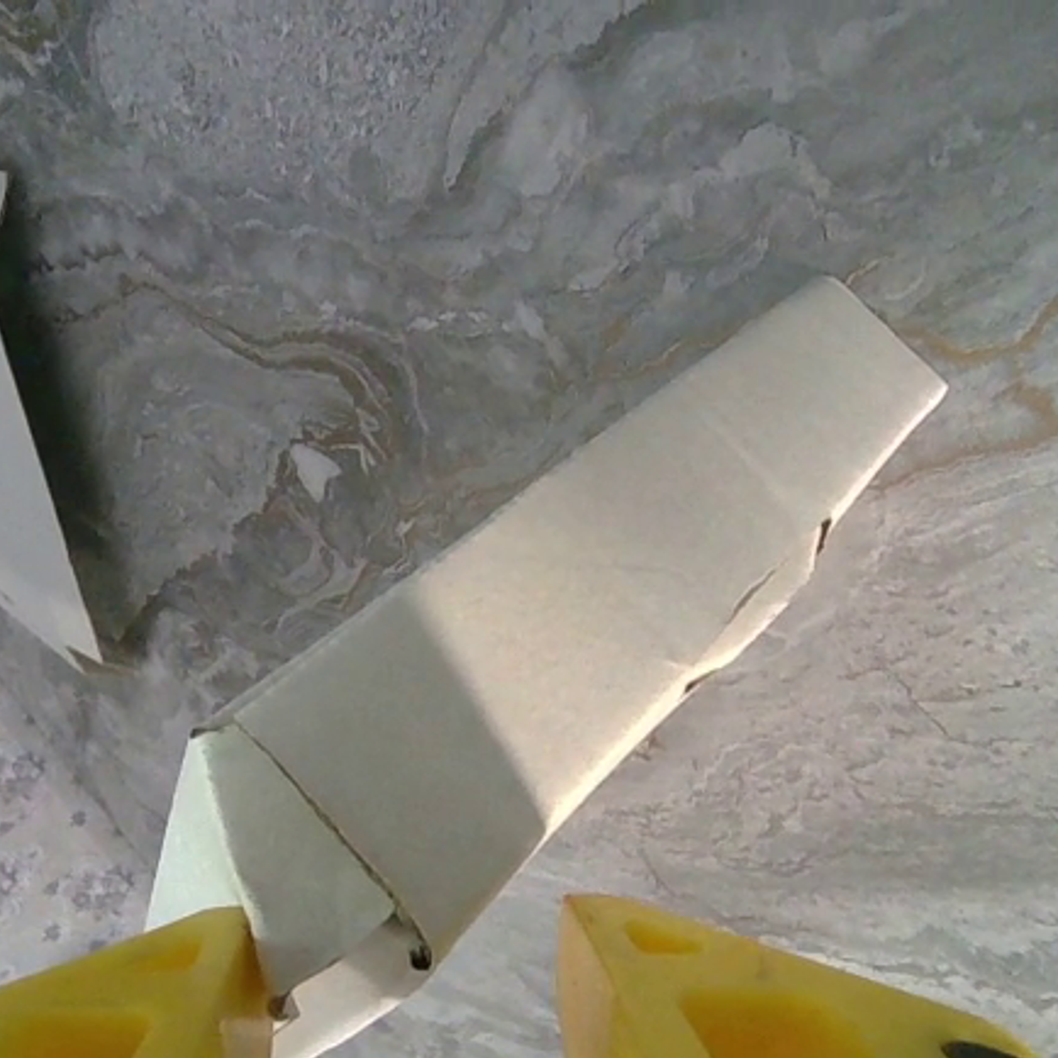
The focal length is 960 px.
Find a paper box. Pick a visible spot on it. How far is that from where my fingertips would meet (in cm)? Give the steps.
Where the fingertips would meet: at (421, 946), depth ≈ 9.3 cm
Paper box: at (366, 798), depth ≈ 9.2 cm
Ahead = object depth - fingertip depth = 9.2 - 9.3 = -0.1 cm
Right of the fingertips ≈ -0.5 cm
Down from the fingertips ≈ -1.5 cm
Straight-line distance = √(ahead² + right² + down²) = √((-0.1)² + (-0.5)² + (-1.5)²) = 1.6 cm
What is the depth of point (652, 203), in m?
0.172
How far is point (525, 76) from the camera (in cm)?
17.6
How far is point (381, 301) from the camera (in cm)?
23.2
